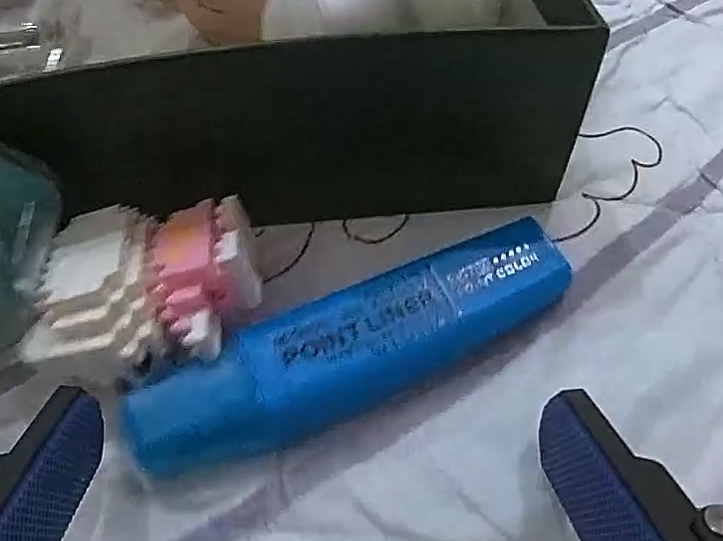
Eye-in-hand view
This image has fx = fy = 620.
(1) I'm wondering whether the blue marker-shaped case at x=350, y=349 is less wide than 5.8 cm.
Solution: yes
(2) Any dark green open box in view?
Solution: yes
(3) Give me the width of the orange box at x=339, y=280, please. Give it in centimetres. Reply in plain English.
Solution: The camera can't see the orange box from here.
